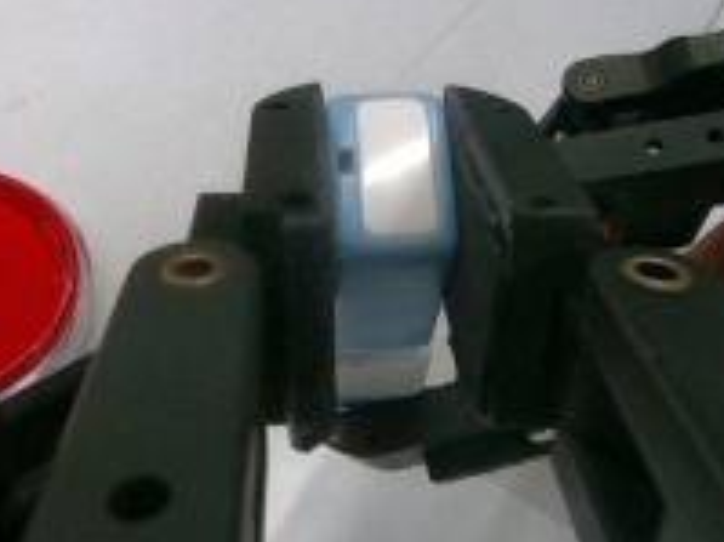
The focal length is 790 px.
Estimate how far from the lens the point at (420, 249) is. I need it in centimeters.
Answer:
9.9cm
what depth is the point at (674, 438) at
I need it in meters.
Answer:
0.064m
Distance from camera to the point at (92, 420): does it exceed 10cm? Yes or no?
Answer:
No
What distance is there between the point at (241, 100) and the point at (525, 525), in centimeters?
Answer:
16.6cm
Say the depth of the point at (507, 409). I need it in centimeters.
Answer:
9.4cm
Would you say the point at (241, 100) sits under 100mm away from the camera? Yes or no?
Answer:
No
